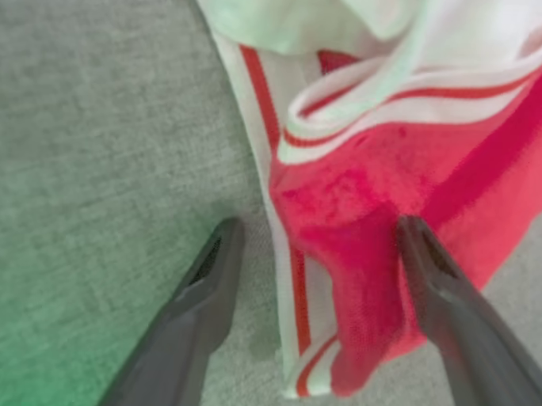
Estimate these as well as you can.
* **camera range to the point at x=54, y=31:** 8 cm
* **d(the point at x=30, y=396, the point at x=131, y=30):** 8 cm
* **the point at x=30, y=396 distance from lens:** 9 cm
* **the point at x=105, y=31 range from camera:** 8 cm
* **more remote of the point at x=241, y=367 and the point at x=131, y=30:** The point at x=241, y=367
